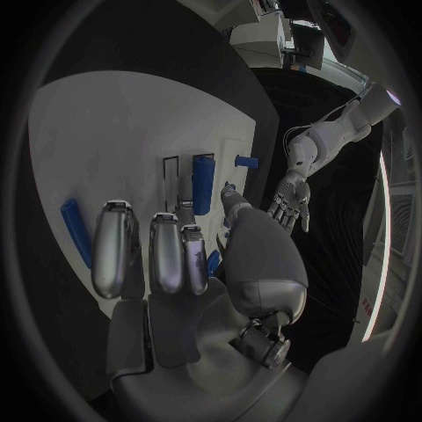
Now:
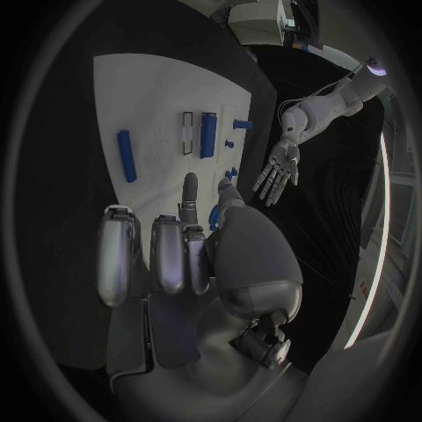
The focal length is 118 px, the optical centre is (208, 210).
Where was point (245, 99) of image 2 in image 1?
[250, 129]
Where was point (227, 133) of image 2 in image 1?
[227, 173]
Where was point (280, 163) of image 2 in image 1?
[287, 201]
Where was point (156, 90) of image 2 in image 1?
[119, 127]
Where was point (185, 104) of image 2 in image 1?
[168, 143]
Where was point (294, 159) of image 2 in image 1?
[305, 199]
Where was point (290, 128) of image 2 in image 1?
[300, 162]
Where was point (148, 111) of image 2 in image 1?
[107, 162]
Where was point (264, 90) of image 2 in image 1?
[268, 116]
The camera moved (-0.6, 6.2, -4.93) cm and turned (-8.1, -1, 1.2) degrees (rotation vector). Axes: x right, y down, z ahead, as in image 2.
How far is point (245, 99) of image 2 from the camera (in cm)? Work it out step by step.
In image 1: (250, 129)
Lens distortion: too large to triangulate
Depth by eye ≈ 28.1 cm
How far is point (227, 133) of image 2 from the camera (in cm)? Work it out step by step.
In image 1: (227, 173)
Lens distortion: too large to triangulate
Depth by eye ≈ 26.4 cm
